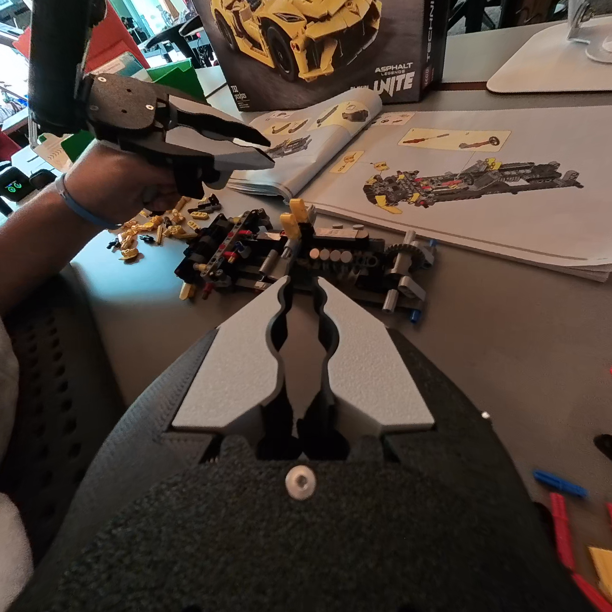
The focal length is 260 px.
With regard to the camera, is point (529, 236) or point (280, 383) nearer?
point (280, 383)

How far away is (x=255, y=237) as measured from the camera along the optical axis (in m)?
0.222

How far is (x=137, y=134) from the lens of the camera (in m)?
0.215

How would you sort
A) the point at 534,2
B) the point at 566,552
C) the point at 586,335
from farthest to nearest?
the point at 534,2 → the point at 586,335 → the point at 566,552

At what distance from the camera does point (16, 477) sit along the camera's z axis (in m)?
0.177

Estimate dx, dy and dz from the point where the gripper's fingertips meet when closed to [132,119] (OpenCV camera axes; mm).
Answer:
(-144, -141, 62)

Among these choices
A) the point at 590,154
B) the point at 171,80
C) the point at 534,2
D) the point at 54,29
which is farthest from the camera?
the point at 534,2

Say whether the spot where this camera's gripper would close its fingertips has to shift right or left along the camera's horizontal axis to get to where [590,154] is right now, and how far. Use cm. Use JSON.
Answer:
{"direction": "right", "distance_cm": 22.4}

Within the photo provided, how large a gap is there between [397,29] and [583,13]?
197mm

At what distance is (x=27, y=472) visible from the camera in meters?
0.176

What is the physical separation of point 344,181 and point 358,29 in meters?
0.206

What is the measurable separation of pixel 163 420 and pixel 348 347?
0.187ft

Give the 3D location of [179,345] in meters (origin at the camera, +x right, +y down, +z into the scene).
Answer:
(-0.112, 0.035, 0.227)

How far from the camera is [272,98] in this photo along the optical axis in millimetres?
462

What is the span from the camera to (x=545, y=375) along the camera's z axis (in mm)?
135

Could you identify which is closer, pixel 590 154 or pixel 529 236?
pixel 529 236

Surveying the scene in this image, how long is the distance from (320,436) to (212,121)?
30.3 cm

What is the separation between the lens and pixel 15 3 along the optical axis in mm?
3444

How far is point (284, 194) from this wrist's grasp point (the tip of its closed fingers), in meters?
0.172

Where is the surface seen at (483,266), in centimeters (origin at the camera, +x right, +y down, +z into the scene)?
(12.4, -2.8, 18.0)

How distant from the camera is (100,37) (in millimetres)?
979

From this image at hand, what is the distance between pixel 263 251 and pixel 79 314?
22.0 centimetres

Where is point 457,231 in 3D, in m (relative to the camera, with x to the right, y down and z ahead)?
(0.118, -0.058, 0.200)

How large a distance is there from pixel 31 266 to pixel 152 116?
219 mm

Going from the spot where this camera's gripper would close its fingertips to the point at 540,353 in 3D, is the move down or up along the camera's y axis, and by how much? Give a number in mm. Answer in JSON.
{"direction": "down", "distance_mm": 41}

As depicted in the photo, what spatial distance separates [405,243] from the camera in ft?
0.628

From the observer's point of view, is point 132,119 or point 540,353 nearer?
point 540,353
